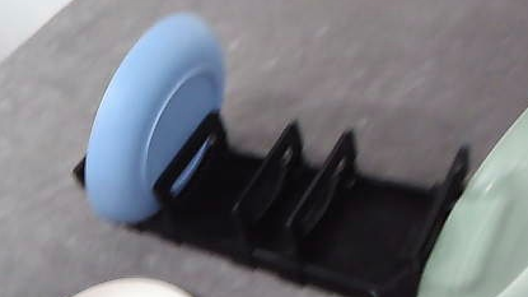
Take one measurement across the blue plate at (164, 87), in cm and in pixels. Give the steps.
Actual size ~ 18.3 cm
Edge pixels: (94, 211), (206, 25)
Apparent size = sqrt((206 - 94)**2 + (211 - 25)**2) = 217 px
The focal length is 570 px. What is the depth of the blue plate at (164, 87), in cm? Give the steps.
Distance from the camera = focal length * actual size / apparent size = 570 * 18.3 / 217 = 48.1 cm
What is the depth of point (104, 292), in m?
0.515
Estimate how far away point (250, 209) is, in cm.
46.9
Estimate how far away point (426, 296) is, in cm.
39.4
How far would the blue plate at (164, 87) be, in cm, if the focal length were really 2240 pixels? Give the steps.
Distance from the camera = focal length * actual size / apparent size = 2240 * 18.3 / 217 = 188.9 cm
